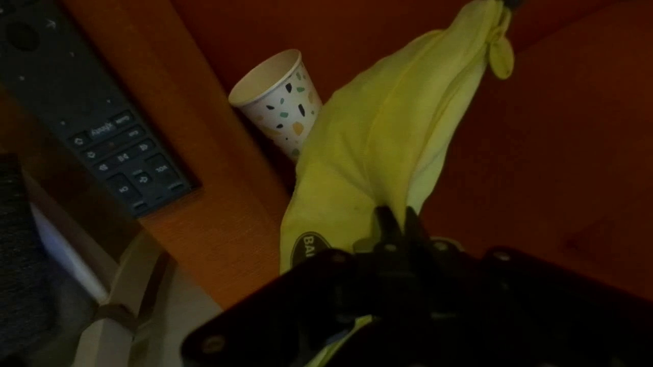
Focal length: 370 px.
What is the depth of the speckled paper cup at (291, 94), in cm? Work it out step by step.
Actual size ≈ 7.3 cm
Opposite edges: (260, 129), (308, 75)
Size in the image = √((308 − 260)² + (129 − 75)²) = 72 px
Depth = focal length × actual size / size in the image = 370 × 7.3 / 72 = 37.5 cm
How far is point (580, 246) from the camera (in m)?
0.283
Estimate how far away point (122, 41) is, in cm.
20.2
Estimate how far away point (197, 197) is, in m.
0.253
